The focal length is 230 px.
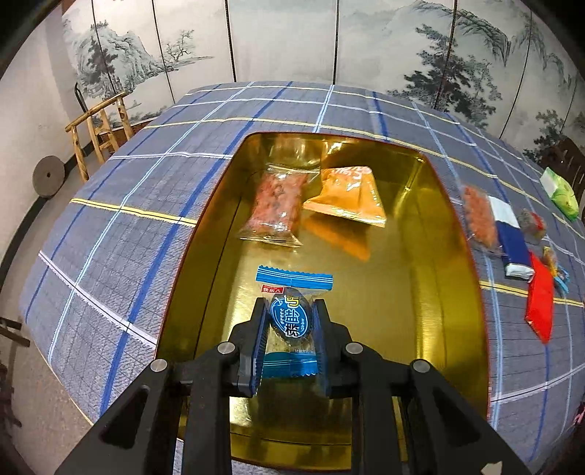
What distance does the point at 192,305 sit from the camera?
12.5 cm

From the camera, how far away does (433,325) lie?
0.136 metres

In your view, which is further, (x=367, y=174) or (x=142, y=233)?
(x=142, y=233)

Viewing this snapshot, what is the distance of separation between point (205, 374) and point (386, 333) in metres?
0.122

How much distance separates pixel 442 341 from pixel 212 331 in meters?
0.165

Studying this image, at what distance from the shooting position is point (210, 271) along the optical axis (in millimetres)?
153

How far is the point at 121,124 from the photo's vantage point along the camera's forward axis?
117.9 centimetres

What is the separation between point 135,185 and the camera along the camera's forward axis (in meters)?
0.237

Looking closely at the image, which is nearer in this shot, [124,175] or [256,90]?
[124,175]

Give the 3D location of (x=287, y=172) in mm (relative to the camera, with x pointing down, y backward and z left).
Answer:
(-72, -204, 4)

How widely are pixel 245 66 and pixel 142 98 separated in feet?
2.718

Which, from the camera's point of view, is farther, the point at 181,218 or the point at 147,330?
the point at 181,218

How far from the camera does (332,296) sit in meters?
0.154

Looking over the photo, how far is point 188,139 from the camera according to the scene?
29.4cm

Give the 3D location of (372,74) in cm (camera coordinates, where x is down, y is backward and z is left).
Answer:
(-77.5, -73.1, -36.1)

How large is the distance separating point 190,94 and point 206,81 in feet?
2.280

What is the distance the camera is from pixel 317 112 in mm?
331
